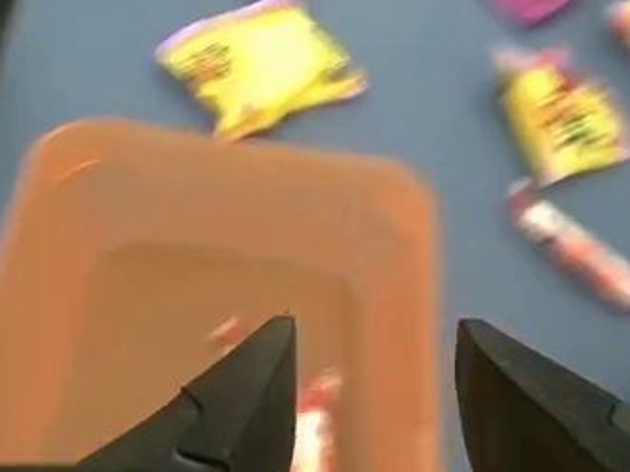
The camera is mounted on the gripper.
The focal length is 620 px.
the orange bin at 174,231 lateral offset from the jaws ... left 71mm
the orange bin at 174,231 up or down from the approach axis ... down
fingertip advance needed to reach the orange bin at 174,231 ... 130mm
